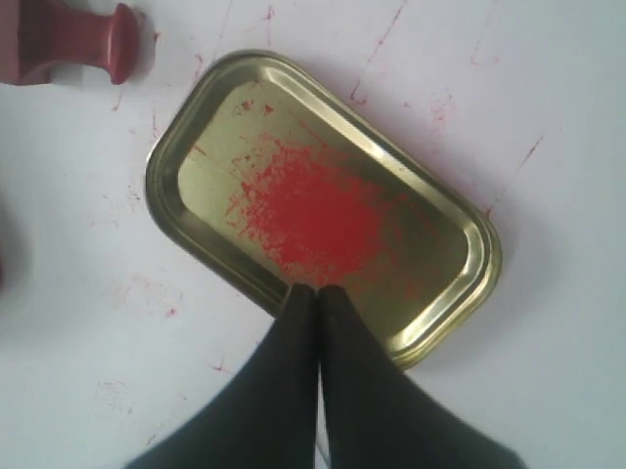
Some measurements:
**which one is more distant pixel (541, 345) or pixel (616, 91)**
Pixel (541, 345)

**From where this photo was taken, how far away is pixel (114, 207)? In centimetres, please.**
About 20.3 cm

**camera to pixel (401, 362) distance pls
In centimetres, please.**
About 19.8 cm

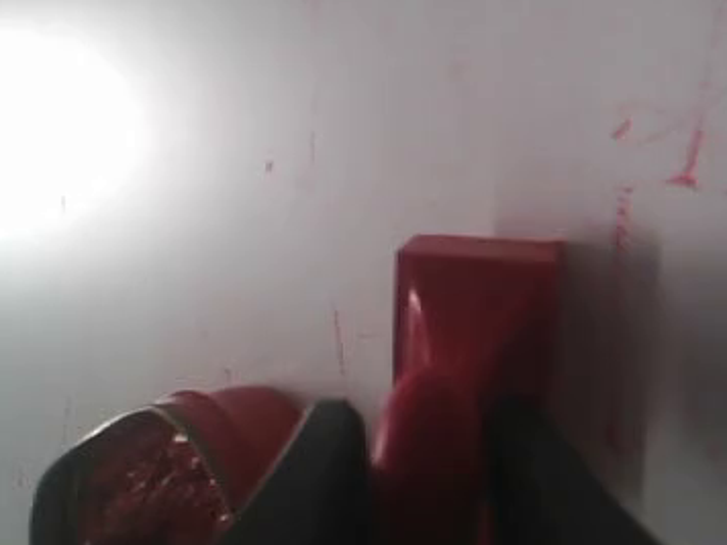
**which one is more distant pixel (360, 223) or pixel (146, 74)**
Pixel (146, 74)

**From where this photo was taken, how far away is pixel (386, 354)? In centimetres, please.**
About 17.1 cm

**camera to pixel (64, 535) distance pls
In centimetres, please.**
About 22.2 cm

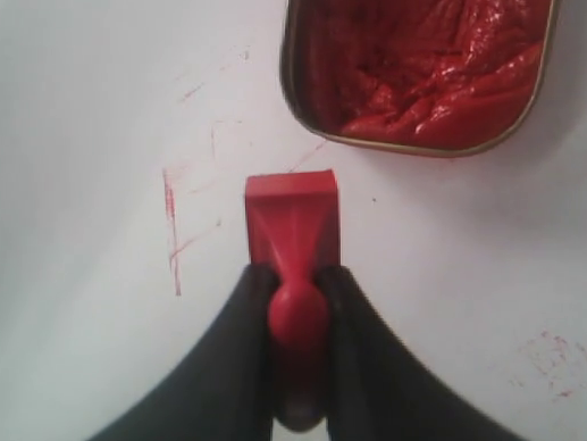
**which one is more distant pixel (500, 191) or pixel (131, 255)**
Pixel (131, 255)

**From where this photo was taken, how far away is pixel (18, 412)? In centimetres, please.**
About 26.9 cm

**camera to pixel (199, 325) distance pls
In centimetres, please.**
About 23.2 cm

